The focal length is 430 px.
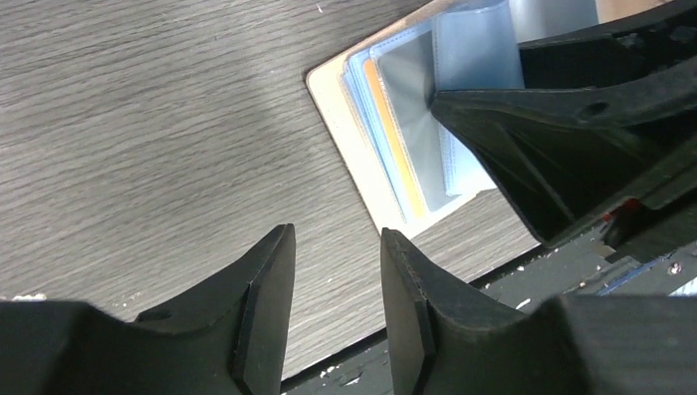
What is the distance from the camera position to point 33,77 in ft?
0.477

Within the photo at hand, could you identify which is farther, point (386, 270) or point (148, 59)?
point (148, 59)

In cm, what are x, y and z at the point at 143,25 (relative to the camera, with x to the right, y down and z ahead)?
(-7.5, -6.3, 15.3)

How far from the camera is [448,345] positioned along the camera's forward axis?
5.7 cm

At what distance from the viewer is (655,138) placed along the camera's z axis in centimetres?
12.3

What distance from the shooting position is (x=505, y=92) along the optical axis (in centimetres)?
16.8

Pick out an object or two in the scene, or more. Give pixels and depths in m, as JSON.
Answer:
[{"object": "beige card holder", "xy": [344, 130], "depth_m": 0.198}, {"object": "orange credit card", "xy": [387, 127], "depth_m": 0.202}]

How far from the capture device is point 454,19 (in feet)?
0.573

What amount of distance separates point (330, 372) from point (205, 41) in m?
0.185

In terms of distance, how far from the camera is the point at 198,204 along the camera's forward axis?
184 mm

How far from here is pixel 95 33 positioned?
148mm

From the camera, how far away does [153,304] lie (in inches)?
7.50

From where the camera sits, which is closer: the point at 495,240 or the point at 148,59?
the point at 148,59

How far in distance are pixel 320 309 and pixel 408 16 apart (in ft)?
0.498

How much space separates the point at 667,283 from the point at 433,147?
0.285 m

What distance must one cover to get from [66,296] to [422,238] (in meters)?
0.171

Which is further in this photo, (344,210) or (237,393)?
(344,210)

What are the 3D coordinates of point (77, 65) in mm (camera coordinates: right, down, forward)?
(-97, -47, 149)
